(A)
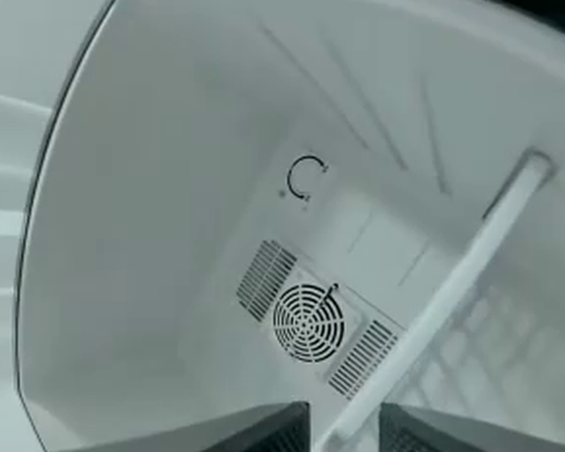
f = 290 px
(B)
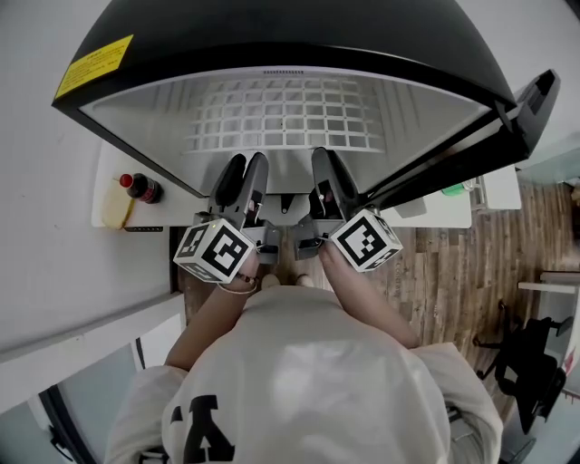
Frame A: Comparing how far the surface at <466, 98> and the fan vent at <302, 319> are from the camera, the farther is the fan vent at <302, 319>.
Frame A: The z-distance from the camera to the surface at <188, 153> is 25.9 cm.
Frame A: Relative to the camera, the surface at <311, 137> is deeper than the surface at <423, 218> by 6.7 cm.
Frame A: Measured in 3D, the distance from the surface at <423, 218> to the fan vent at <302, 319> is 15.7 cm.
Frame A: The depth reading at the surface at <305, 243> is 30.2 cm.
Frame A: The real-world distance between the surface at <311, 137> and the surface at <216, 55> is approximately 12.6 cm.
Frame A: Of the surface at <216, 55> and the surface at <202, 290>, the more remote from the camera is the surface at <202, 290>.
